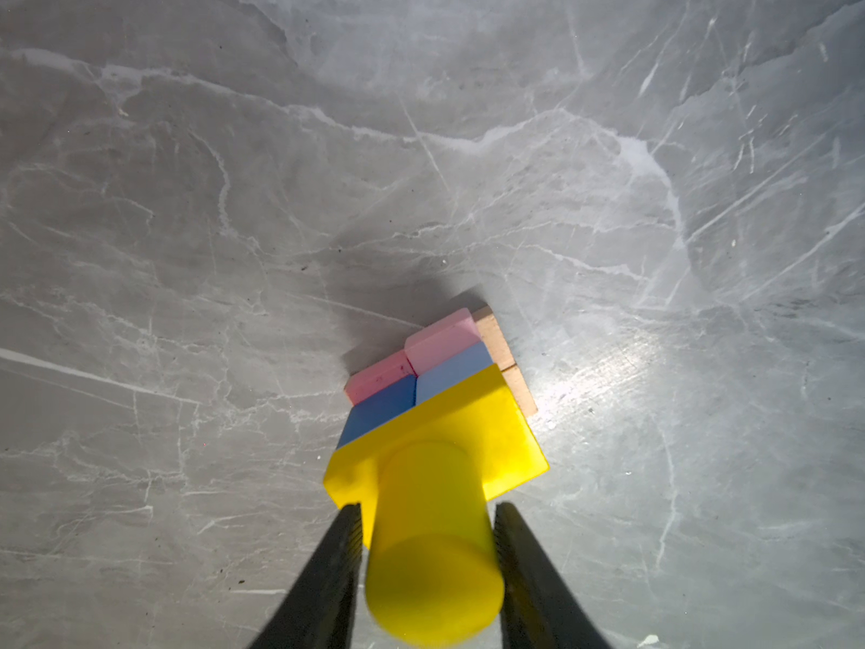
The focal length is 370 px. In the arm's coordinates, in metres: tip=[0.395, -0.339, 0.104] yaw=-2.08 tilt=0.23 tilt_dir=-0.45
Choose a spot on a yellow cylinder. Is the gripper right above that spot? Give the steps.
Yellow cylinder: at (432, 571)
Spot straight below the gripper: (425, 528)
Gap right in the picture ~ 0.002 m
Gap up in the picture ~ 0.007 m, ignoring height (the point only appears below the landing spot because of the viewpoint)
Picture right, in the arm's axes = (cos(yaw), sin(yaw)) = (cos(-2.08), sin(-2.08)) = (-0.487, -0.873)
Picture up, in the arm's axes = (-sin(yaw), cos(yaw)) = (0.873, -0.487)
Move = gap right * picture right + gap up * picture up = 0.002 * (-0.487, -0.873) + 0.007 * (0.873, -0.487) = (0.005, -0.005) m
Target = tip + move = (0.395, -0.339) + (0.005, -0.005) = (0.400, -0.344) m
Length of the move = sqrt(0.005**2 + (-0.005)**2) = 0.007 m
Lined up (within 0.02 m)? 0.007 < 0.02, so yes
